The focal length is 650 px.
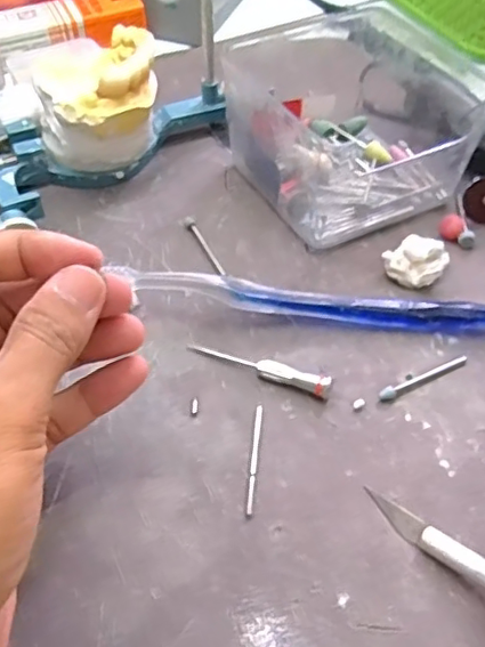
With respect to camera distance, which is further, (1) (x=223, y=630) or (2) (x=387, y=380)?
(2) (x=387, y=380)

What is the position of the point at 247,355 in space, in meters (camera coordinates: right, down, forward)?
(0.002, 0.013, 0.268)

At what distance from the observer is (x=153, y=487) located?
226 mm

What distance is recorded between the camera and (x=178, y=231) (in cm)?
31.6

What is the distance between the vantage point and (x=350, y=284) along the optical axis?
0.296 metres

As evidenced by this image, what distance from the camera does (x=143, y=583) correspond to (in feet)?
0.671

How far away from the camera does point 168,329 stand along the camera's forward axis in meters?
0.275

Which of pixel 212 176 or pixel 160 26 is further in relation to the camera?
pixel 160 26

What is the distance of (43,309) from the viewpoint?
18.7 centimetres

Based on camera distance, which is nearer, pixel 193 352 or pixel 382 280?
pixel 193 352

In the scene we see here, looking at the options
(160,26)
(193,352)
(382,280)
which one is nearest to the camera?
(193,352)

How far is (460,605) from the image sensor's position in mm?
205

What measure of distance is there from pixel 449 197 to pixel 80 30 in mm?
250

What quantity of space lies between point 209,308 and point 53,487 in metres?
0.102

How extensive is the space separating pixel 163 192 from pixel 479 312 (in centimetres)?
16.5

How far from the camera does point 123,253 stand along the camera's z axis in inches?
11.99

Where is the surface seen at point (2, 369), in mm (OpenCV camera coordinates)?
(-61, 12, 165)

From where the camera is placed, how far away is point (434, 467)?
23.7 centimetres

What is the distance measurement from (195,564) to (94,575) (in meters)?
0.033

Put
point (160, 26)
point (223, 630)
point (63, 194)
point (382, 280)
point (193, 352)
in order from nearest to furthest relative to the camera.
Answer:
point (223, 630)
point (193, 352)
point (382, 280)
point (63, 194)
point (160, 26)

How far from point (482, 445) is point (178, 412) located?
0.113 metres

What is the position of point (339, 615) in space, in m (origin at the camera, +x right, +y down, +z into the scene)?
(0.030, 0.091, 0.201)

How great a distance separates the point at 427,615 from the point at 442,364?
0.335ft
